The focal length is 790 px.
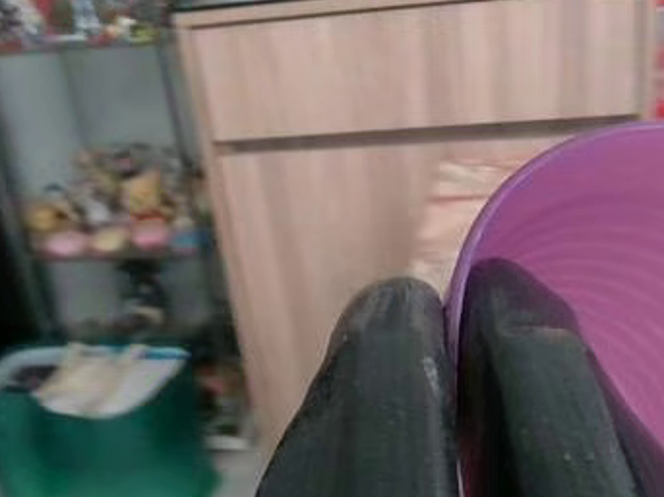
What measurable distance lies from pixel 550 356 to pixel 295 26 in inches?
35.84

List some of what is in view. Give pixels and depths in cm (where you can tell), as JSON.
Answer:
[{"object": "wooden cabinet", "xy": [417, 157], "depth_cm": 96.9}, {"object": "green bin", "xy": [97, 436]}]

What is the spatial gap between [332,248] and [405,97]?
8.79 inches

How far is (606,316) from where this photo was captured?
136mm

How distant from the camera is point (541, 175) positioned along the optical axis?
0.112 metres

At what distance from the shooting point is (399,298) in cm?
8.2

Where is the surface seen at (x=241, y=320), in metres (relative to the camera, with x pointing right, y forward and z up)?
(-0.125, 1.109, -0.100)

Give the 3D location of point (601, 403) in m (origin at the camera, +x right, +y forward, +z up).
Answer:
(0.023, 0.066, -0.013)

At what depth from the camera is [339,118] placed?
3.184 ft

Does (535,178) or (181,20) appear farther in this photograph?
(181,20)

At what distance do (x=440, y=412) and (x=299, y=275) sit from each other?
0.998 meters

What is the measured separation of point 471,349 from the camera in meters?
0.080

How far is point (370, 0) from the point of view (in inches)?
35.72

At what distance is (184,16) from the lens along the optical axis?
95.9 centimetres

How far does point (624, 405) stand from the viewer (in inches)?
2.67

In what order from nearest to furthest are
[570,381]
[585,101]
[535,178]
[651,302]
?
[570,381] < [535,178] < [651,302] < [585,101]

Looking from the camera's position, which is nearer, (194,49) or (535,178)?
(535,178)
